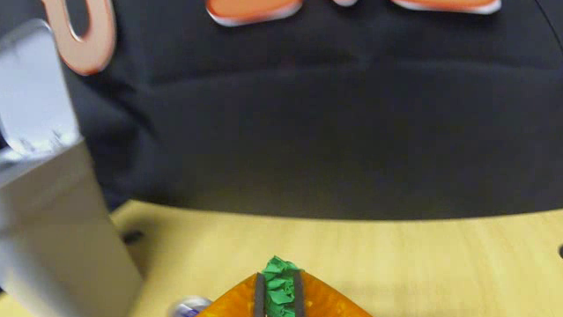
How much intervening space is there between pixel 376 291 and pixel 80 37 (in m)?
0.66

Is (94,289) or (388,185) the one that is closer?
(94,289)

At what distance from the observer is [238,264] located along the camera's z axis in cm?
41.9

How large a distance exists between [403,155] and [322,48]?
19.8cm

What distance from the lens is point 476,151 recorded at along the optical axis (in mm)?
337

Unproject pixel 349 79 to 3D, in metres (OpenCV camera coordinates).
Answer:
(0.083, -0.108, 0.321)

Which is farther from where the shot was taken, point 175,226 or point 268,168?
point 175,226

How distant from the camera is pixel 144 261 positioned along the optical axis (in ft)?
1.42

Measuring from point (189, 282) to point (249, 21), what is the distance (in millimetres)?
431

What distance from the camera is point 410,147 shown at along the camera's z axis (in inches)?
14.18

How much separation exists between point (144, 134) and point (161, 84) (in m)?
0.12

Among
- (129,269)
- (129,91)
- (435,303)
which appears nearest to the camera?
(435,303)

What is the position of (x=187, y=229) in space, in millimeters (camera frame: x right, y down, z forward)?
(-186, 161, 519)

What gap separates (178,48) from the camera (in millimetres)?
337

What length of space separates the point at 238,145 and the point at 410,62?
0.904 feet

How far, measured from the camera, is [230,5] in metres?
0.29

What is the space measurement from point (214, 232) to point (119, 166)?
25.8 cm

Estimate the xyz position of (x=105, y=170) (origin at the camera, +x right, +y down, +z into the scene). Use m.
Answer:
(-0.396, 0.032, 0.542)

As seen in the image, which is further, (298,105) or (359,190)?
(359,190)

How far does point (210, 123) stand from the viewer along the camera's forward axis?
40.4 cm

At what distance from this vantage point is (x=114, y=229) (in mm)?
309

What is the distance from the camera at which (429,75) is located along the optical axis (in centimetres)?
29.2

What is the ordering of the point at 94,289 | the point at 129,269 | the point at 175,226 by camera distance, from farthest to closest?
1. the point at 175,226
2. the point at 129,269
3. the point at 94,289
